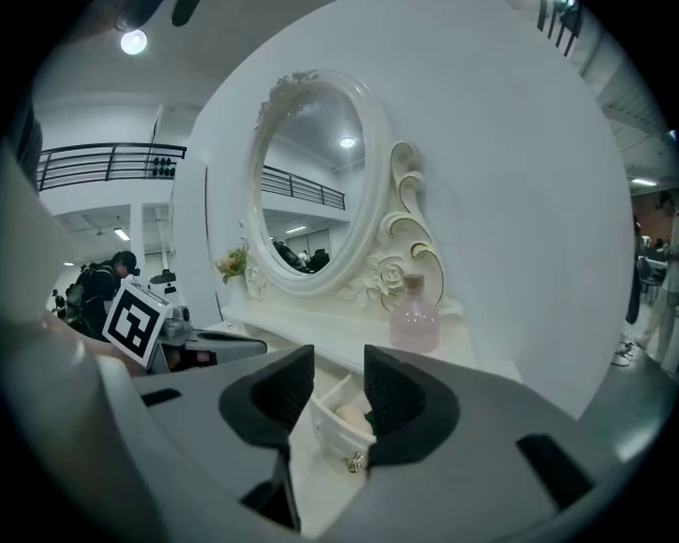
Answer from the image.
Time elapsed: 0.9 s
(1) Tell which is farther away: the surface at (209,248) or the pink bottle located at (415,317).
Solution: The surface at (209,248).
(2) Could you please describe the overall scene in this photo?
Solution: A fisheye view looks past a gripper's dark jaws toward an ornate white dressing table set against a white wall. The room around it is a large indoor space with ceiling lights and a railed upper level, and a few people can be seen in the background.
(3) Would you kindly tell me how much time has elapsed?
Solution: The time elapsed is 0.9 s.
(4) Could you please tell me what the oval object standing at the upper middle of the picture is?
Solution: A mirror in an ornate white frame.
